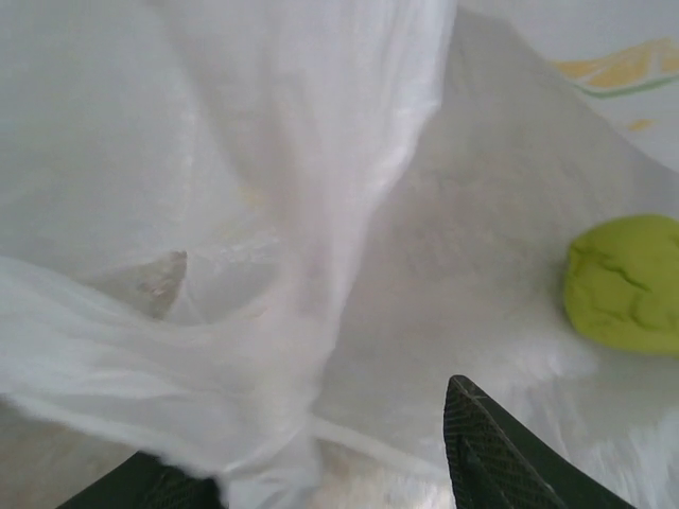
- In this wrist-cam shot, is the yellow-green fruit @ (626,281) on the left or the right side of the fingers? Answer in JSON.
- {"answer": "right"}
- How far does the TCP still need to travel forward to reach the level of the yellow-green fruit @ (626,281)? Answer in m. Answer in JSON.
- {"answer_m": 0.097}
